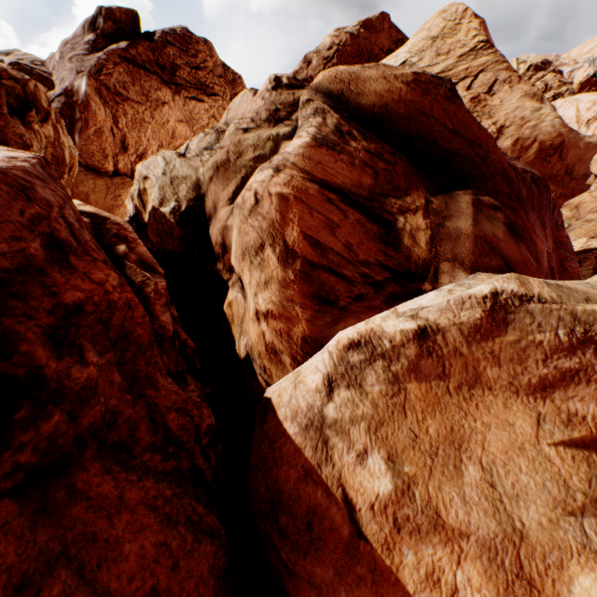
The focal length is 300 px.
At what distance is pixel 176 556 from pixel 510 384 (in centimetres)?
388

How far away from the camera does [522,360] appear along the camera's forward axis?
324 cm

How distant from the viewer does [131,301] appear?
13.9 feet

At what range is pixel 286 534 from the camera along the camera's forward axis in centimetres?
342

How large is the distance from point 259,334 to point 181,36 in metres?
35.5

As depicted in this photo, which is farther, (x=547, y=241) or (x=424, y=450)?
(x=547, y=241)

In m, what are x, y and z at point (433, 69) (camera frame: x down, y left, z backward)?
(-24.86, -14.63, -32.41)

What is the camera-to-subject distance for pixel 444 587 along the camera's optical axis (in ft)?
9.62

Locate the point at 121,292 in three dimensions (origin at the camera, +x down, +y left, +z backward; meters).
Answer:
(-0.08, 2.42, -4.08)

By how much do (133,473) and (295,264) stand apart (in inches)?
162

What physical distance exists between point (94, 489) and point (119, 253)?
4.46 metres

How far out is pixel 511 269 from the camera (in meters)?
6.89

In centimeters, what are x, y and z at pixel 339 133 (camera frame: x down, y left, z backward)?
(-447, -110, -810)

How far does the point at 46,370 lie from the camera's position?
2760mm

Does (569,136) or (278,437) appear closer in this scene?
(278,437)

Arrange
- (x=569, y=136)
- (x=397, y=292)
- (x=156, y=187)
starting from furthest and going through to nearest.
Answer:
(x=569, y=136) → (x=156, y=187) → (x=397, y=292)

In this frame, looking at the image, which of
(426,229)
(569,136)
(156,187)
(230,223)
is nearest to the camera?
(426,229)

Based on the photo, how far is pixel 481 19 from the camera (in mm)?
32719

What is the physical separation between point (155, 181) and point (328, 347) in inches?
404

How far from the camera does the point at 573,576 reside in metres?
2.77

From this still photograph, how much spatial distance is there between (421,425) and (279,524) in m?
2.01

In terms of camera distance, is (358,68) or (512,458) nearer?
(512,458)

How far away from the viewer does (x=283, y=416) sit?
3.77 meters
